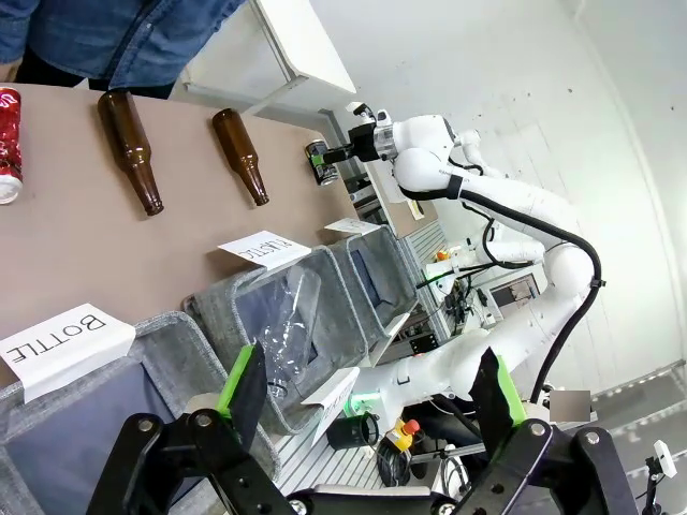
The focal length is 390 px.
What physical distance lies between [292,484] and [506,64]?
3.922 metres

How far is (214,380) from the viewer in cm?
38.0

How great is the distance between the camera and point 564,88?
10.024 feet

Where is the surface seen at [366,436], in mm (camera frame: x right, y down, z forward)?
(27, 284, 653)

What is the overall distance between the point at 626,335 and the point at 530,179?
190.4cm

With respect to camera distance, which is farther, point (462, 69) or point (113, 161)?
point (462, 69)

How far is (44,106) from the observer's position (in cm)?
31.5

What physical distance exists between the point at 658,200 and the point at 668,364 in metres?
1.757

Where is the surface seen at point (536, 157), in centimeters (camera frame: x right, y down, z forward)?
(177.6, -115.2, 332.2)

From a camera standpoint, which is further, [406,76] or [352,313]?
[406,76]

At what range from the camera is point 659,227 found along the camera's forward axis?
2.966 metres

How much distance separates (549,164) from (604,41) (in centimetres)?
143.2

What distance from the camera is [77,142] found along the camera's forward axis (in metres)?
0.360

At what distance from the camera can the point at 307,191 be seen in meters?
0.846

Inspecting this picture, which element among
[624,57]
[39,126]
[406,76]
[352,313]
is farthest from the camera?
[406,76]

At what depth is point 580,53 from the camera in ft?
9.451

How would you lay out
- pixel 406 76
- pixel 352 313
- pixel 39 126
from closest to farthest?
pixel 39 126 < pixel 352 313 < pixel 406 76

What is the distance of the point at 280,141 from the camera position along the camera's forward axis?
827mm

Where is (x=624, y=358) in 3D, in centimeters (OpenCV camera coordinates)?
(287.9, 86.6, 333.0)

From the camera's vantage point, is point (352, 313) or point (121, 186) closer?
point (121, 186)

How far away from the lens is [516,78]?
320.3cm

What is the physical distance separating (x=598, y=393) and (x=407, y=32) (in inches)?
163.87

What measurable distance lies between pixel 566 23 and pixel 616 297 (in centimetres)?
280.9
